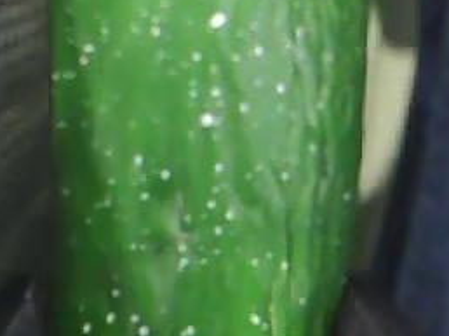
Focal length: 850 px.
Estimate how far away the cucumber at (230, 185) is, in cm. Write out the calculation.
True span ≈ 3.4 cm
Edge pixels: (57, 187), (355, 184)
Span in the image = sqrt((355 - 57)^2 + (187 - 184)^2) = 298 px
Depth = focal length * true span / span in the image = 850 * 3.4 / 298 = 9.7 cm
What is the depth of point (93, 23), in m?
0.093
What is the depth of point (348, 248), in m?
0.102
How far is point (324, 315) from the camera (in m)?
0.100
